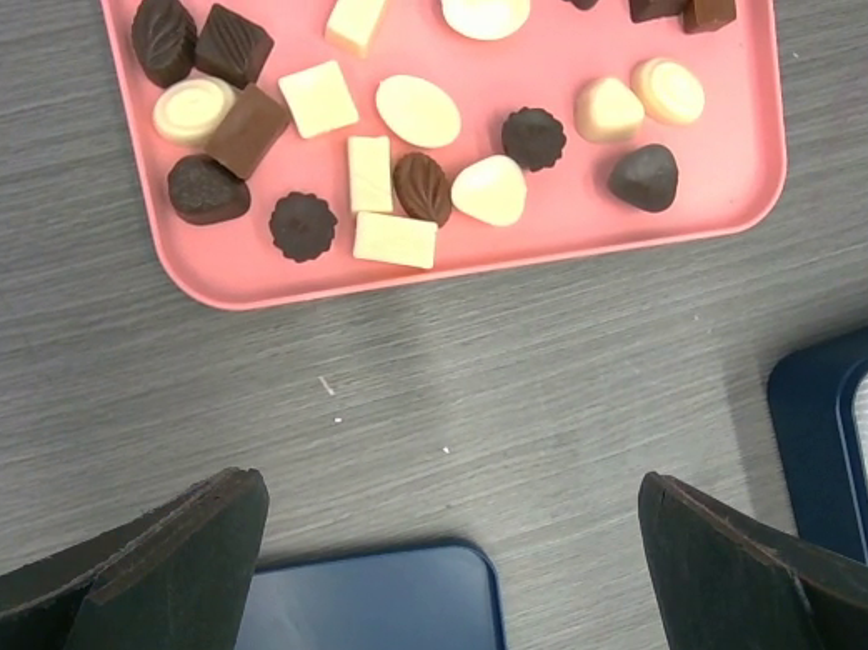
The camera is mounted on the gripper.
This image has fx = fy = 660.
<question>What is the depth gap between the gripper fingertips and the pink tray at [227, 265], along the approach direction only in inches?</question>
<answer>6.3 in</answer>
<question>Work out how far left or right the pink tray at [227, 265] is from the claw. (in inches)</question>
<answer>4.1 in to the left</answer>
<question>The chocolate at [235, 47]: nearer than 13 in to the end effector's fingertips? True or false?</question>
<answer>true</answer>
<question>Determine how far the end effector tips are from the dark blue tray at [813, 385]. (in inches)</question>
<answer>9.6 in</answer>
